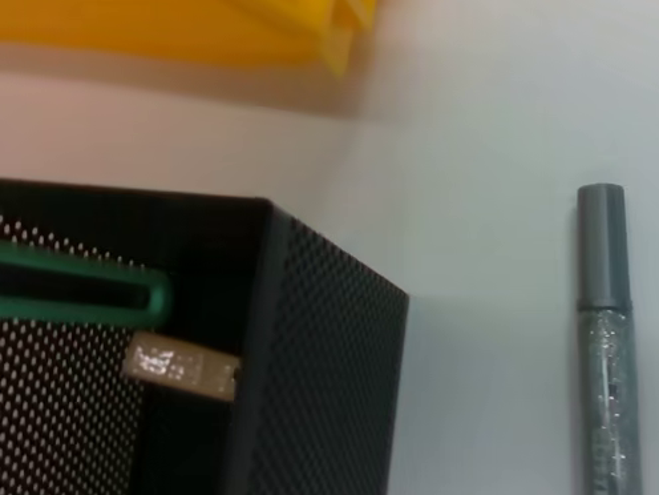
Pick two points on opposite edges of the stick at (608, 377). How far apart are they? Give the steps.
Physical span ≈ 1.4 cm
Edges: (579, 379), (636, 377)
Apparent span = √((636 - 579)² + (379 - 377)²) = 57 px
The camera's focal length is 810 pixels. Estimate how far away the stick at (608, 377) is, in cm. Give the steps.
Distance = focal length · physical span / apparent span = 810 · 1.4 / 57 = 19.9 cm
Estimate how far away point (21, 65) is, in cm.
25.9
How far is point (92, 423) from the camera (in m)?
0.211
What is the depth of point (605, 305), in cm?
20.1
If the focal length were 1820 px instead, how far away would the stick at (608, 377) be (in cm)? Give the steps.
Distance = focal length · physical span / apparent span = 1820 · 1.4 / 57 = 44.7 cm
